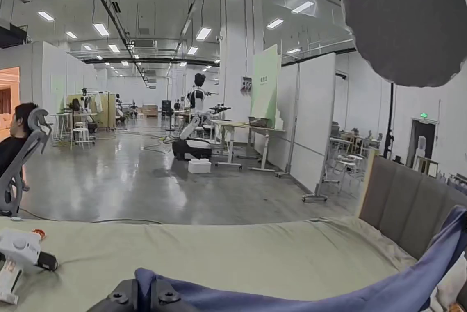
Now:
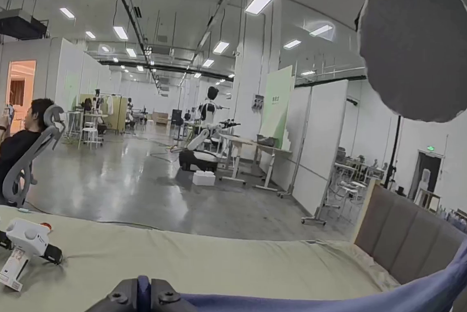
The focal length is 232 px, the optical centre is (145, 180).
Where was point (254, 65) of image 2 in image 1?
[239, 47]
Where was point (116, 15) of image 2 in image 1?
[95, 12]
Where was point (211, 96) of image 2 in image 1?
[198, 83]
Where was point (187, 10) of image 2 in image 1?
[165, 0]
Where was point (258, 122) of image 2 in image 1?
[249, 104]
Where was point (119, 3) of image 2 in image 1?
[97, 1]
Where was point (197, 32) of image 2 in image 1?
[178, 21]
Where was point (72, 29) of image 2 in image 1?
[52, 32]
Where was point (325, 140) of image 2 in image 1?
[318, 116]
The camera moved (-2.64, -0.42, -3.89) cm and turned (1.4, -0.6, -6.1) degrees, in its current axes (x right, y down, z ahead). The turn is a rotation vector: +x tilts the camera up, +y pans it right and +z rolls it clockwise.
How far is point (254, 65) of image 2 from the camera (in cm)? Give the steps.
Same point in image 1: (239, 47)
Lens distortion: too large to triangulate
Depth by eye ~ 506.9 cm
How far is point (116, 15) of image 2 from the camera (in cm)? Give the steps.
Same point in image 1: (95, 12)
Lens distortion: too large to triangulate
Depth by eye ~ 587.7 cm
